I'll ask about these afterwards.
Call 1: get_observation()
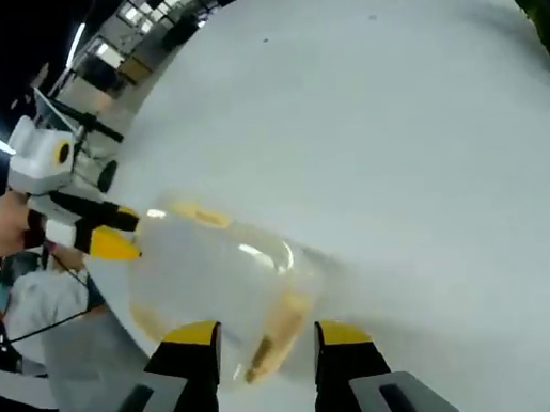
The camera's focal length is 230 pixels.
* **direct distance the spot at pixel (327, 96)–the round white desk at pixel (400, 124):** 9.7 cm
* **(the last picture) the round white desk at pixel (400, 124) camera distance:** 19.0 cm
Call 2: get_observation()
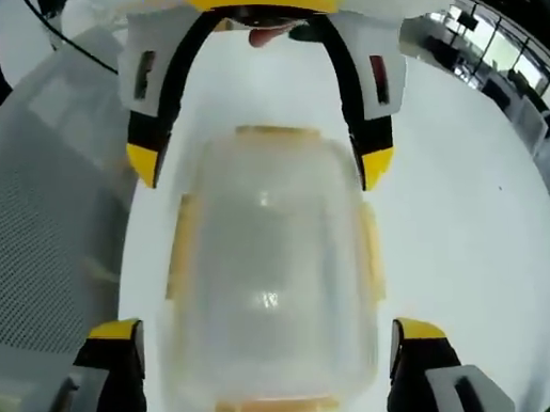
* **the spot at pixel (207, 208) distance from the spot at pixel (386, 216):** 17.9 cm
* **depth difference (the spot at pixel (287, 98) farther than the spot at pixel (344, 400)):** 16.2 cm
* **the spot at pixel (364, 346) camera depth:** 15.4 cm
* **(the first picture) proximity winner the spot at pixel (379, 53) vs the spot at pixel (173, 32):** The spot at pixel (379, 53)
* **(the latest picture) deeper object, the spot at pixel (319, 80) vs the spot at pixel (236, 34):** The spot at pixel (236, 34)
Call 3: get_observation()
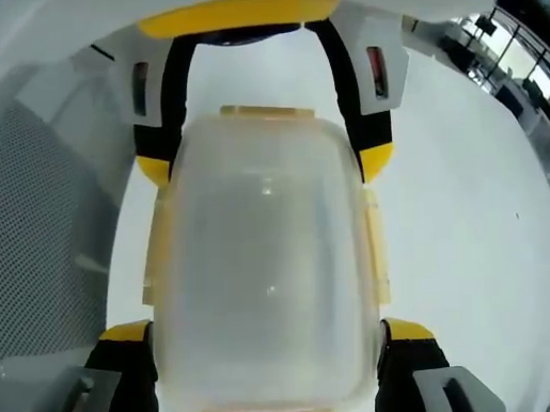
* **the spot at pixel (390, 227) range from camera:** 19.0 cm
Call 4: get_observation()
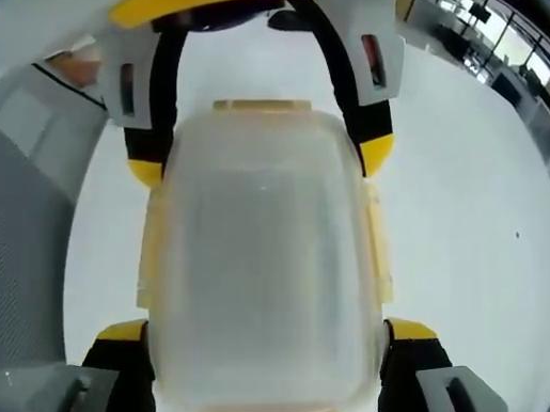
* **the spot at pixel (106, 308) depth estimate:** 13.6 cm
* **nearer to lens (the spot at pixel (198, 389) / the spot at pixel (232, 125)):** The spot at pixel (198, 389)
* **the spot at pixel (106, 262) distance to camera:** 15.2 cm
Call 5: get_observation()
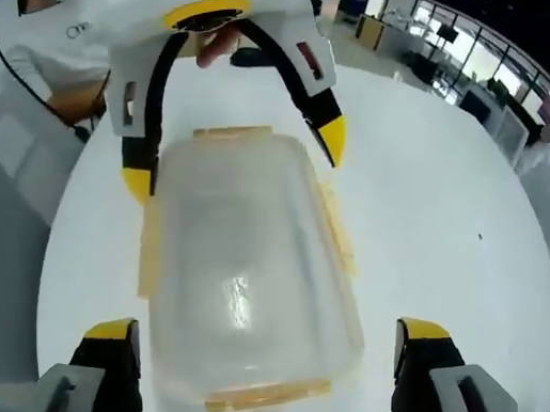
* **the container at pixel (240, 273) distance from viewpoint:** 17.6 cm
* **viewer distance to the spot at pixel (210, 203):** 20.8 cm
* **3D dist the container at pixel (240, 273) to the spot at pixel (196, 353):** 7.6 cm
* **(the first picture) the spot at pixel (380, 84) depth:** 21.6 cm
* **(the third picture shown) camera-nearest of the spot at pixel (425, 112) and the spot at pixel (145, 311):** The spot at pixel (145, 311)
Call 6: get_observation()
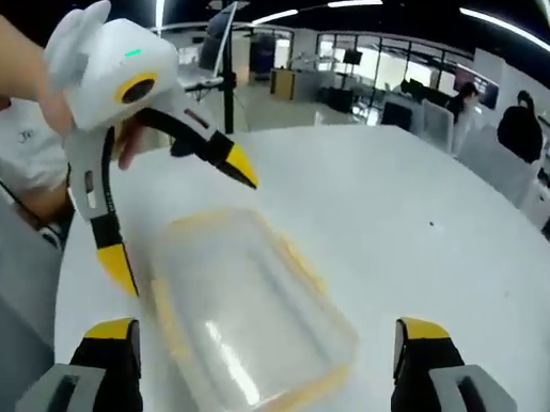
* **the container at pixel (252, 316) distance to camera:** 20.3 cm
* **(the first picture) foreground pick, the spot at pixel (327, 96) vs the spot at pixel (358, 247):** The spot at pixel (358, 247)
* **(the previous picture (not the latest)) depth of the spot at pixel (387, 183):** 26.5 cm
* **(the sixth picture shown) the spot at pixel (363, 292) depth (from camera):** 23.1 cm
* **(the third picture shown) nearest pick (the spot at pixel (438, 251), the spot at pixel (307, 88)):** The spot at pixel (438, 251)
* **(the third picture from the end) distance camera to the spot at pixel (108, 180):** 18.3 cm
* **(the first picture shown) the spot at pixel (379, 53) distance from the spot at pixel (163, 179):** 39.0 cm
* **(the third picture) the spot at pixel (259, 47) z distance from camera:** 30.9 cm
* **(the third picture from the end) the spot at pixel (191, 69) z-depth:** 25.9 cm
